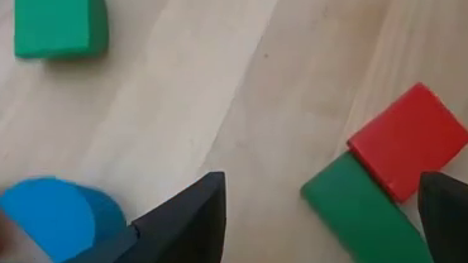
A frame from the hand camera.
(1) Tell me how much farther the gripper must advance to line up with the green bar at (375, 242). Tell me briefly.
Solution: It's 27 mm.
(2) In the gripper's frame of reference, is the green bar at (375, 242) up or down from the jaws' axis, and how much? Tell me briefly.
Solution: That's 34 mm down, gripper frame.
(3) Would a 31 mm advance of the TCP along its approach vector fall short of the red cube at (407, 140)? (Y/N)
Solution: Y
(4) how far r the fingers from the green block at (60, 10)
Tell me briefly.
Solution: Around 126 mm, I'd say.
(5) To grab the green bar at (375, 242), do I steer left or right? Tell me briefly.
Solution: Right, that's it.
(6) Sideways, where's the red cube at (407, 140) compared to the fingertips? Tell me briefly.
Solution: Roughly 37 mm right.
